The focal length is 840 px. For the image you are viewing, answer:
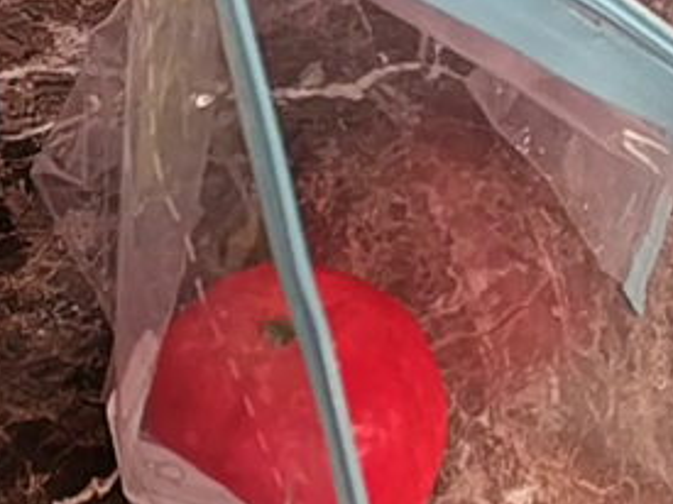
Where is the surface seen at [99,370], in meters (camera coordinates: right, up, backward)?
(-0.067, -0.033, -0.228)

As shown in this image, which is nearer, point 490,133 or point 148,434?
point 148,434

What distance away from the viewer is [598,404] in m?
0.313

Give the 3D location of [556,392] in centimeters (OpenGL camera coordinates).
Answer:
(8.2, -5.3, -30.4)

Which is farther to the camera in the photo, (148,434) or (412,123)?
(412,123)

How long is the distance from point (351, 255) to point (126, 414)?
9.9 centimetres

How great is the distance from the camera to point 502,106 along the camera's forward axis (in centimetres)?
34.0

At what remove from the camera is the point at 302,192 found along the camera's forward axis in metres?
0.280

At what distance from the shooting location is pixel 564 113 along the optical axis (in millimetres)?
346

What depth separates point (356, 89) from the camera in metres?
0.309

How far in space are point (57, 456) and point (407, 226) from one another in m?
0.146

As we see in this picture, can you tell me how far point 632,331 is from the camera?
0.335 meters

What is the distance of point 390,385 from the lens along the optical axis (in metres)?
0.184

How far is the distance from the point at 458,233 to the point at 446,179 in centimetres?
2.2

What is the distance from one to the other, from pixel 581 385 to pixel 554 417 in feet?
0.065

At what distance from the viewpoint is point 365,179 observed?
0.975ft

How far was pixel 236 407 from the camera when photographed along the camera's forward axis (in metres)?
0.186

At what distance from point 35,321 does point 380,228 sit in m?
0.124

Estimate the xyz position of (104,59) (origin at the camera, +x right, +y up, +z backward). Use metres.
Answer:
(-0.076, 0.062, -0.261)
